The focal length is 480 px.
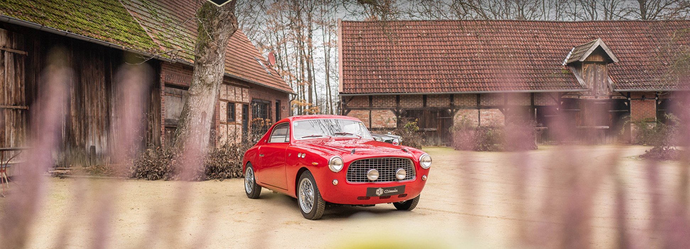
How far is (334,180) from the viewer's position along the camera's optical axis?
19.1ft

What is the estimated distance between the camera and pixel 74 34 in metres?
10.2

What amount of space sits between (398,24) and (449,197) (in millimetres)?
17359

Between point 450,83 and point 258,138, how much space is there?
11.9 metres

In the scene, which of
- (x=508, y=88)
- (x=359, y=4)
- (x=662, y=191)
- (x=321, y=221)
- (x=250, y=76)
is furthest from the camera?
(x=250, y=76)

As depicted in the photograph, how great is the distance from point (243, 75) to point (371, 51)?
7.44 m

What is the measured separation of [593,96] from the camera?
72.3 feet

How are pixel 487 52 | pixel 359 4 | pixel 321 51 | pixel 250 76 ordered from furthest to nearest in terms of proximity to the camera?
pixel 321 51 > pixel 487 52 > pixel 250 76 > pixel 359 4

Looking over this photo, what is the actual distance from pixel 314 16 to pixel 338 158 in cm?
701

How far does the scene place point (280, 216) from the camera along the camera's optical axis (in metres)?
1.20

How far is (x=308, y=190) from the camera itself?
6289 millimetres

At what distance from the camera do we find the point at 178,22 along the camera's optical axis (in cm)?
1592

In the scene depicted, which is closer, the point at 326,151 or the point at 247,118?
the point at 326,151

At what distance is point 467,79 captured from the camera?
2227cm

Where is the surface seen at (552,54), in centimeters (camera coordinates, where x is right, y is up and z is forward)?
(1017, 343, 2380)

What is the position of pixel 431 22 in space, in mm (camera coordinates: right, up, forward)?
(4417, 5168, 24688)

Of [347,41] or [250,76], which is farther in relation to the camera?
[347,41]

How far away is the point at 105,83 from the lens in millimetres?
12141

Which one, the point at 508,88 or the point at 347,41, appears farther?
the point at 347,41

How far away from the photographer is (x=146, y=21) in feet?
46.6

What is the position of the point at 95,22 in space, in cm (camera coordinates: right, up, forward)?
(-602, 247, 1170)

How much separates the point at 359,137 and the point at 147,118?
8332mm

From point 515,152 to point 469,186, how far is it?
0.11 metres
